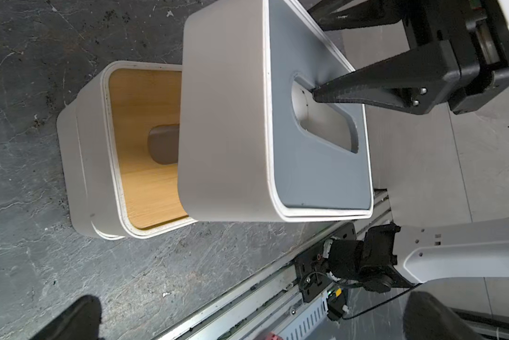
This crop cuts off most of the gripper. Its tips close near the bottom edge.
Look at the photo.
Relative to where the gripper currently aims, the grey-lidded tissue box at (230, 110) lies 1.1 cm left and 3.5 cm up.
To line the gripper up with the bamboo-lidded tissue box at (143, 139), it needs to move 8.3 cm left.
